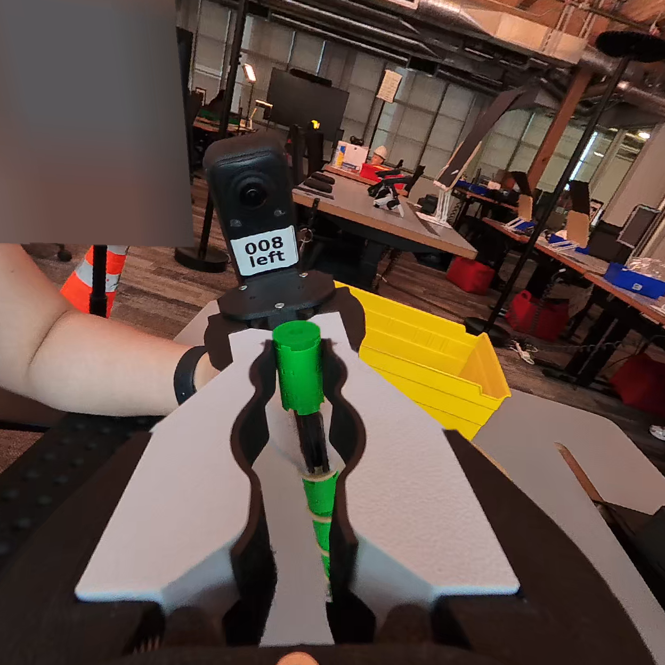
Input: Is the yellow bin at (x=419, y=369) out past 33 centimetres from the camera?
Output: yes
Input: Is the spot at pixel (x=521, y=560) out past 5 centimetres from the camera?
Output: yes
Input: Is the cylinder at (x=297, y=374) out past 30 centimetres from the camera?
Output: no
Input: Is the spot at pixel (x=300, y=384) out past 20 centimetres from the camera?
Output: no
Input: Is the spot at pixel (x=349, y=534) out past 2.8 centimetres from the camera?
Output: yes
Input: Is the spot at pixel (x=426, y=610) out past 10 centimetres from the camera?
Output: no
